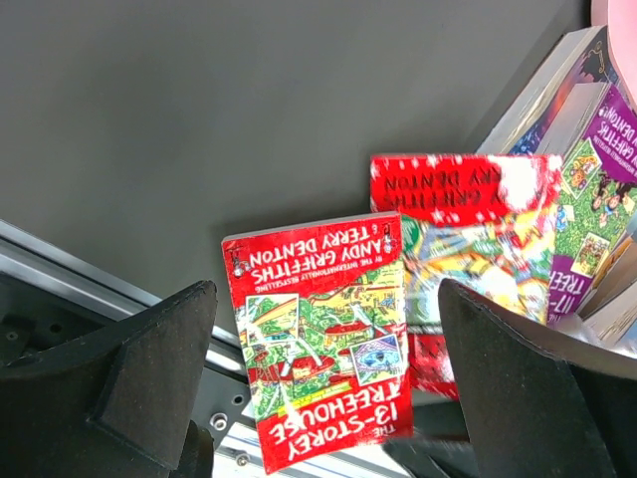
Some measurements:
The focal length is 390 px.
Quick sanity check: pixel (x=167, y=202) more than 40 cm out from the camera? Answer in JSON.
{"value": false}
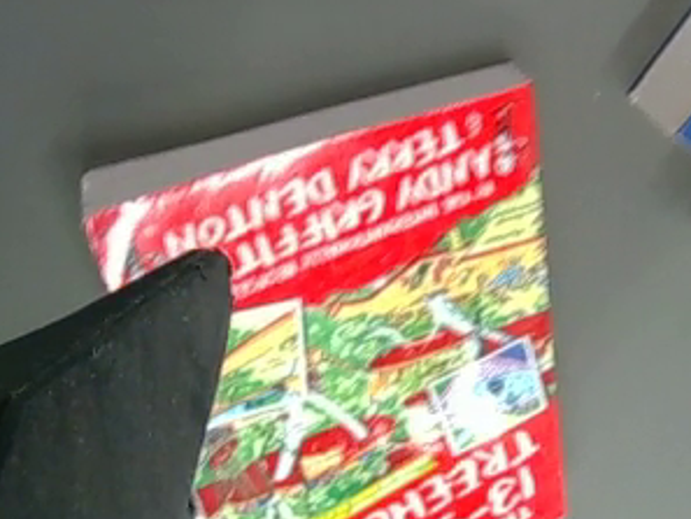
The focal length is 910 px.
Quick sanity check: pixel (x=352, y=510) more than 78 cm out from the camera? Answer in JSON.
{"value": false}
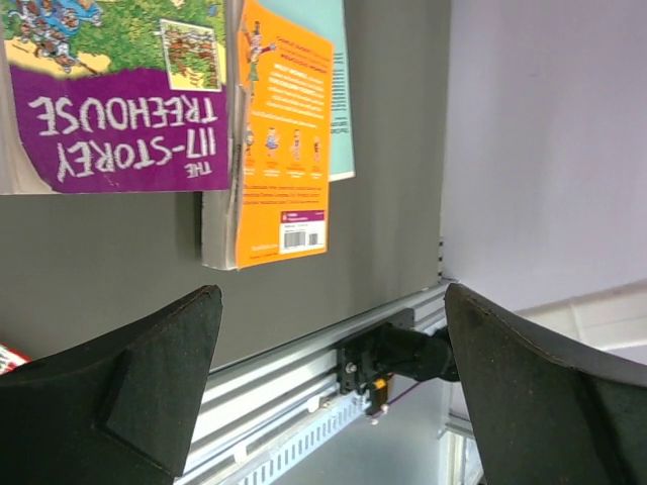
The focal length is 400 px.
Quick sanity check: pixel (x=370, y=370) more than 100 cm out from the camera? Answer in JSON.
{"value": false}
